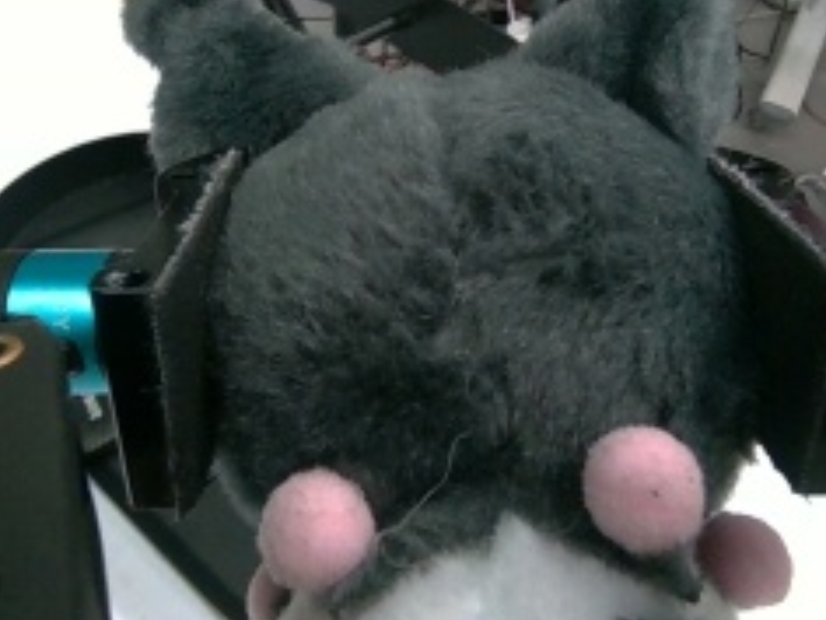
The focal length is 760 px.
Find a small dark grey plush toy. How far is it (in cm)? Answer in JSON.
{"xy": [484, 366], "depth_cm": 7.9}
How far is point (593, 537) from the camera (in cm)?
7.4
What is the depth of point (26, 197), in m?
0.37
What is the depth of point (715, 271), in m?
0.09
